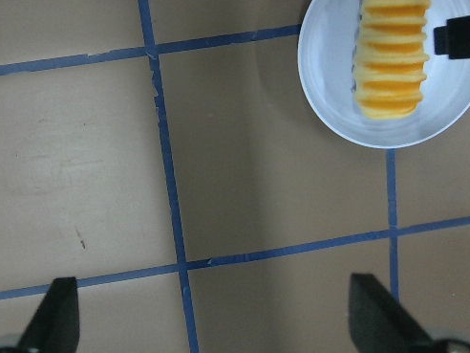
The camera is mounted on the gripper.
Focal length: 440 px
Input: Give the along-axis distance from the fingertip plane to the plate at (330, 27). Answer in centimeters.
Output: 30.2 centimeters
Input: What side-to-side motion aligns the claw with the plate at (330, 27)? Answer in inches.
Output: right by 5.5 inches
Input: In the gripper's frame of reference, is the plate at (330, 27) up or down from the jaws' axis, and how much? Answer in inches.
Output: up by 4.8 inches
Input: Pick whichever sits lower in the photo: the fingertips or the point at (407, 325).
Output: the point at (407, 325)
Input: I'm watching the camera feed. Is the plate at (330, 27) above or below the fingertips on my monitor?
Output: above
